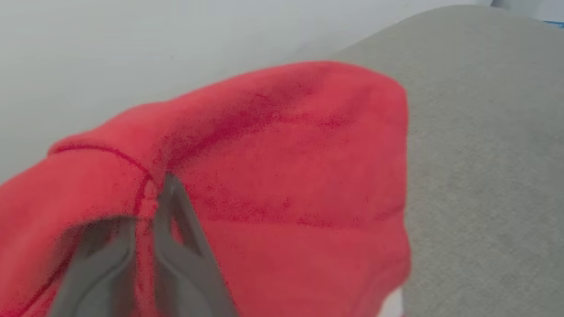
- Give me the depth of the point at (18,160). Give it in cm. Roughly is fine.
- 48 cm
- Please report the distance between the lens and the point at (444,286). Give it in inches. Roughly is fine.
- 13 in
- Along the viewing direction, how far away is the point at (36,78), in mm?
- 446 mm
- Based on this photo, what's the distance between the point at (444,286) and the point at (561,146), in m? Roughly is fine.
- 0.21 m
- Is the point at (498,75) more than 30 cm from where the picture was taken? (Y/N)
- Y
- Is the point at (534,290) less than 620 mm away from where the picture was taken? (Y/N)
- Y
